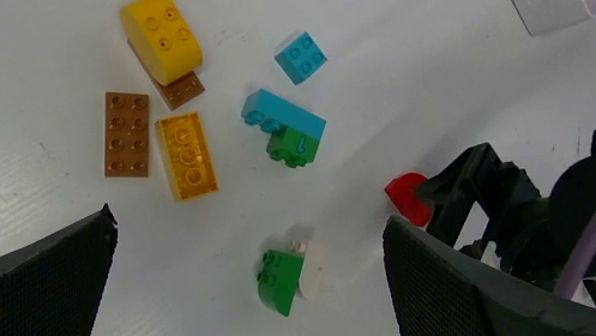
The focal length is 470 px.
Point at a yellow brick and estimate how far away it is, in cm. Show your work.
Position in the image: (161, 36)
Edge pixels: (139, 0), (184, 75)
Size in pixels = sqrt((184 - 139)**2 + (75 - 0)**2) = 87 px
Actual size ~ 6.0 cm
Depth = focal length * actual size / size in pixels = 470 * 6.0 / 87 = 32.4 cm
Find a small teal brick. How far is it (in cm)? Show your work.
Position in the image: (302, 58)
Edge pixels: (285, 71), (317, 45)
Size in pixels = sqrt((317 - 285)**2 + (71 - 45)**2) = 41 px
Actual size ~ 3.6 cm
Depth = focal length * actual size / size in pixels = 470 * 3.6 / 41 = 41.3 cm
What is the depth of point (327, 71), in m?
0.434
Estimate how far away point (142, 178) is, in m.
0.360
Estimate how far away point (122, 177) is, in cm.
34.9
